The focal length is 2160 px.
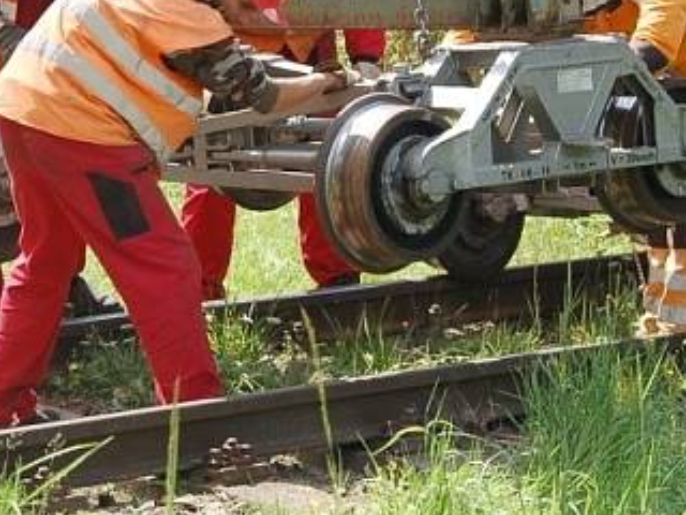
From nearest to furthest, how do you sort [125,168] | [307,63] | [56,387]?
[125,168], [56,387], [307,63]

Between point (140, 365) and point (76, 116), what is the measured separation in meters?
1.56

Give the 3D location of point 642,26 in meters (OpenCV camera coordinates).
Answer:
(1.02, -0.79, 7.36)

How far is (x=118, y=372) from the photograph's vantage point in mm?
7580

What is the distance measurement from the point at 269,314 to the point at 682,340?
1628mm

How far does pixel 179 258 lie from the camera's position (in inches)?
253

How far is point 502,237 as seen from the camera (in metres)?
8.14

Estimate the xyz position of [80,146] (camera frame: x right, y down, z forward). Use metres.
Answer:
(-0.77, -0.32, 6.33)

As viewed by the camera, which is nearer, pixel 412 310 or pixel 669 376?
pixel 669 376

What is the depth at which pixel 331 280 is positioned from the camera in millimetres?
9171

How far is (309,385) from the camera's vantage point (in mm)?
6631

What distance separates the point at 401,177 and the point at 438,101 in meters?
0.52

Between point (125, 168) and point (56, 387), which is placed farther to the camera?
point (56, 387)

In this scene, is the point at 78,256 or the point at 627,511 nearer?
the point at 627,511

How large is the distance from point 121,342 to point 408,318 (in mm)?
1278

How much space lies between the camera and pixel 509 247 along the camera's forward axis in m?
8.24

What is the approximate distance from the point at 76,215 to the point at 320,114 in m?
2.55

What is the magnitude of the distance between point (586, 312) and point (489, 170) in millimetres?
1992

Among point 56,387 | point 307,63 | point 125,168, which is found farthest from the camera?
point 307,63

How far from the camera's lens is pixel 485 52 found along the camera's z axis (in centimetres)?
770

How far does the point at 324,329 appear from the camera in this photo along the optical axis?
8244mm

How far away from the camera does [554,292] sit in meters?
8.95

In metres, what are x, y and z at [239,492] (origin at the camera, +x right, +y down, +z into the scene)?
(-0.30, 0.67, 6.29)
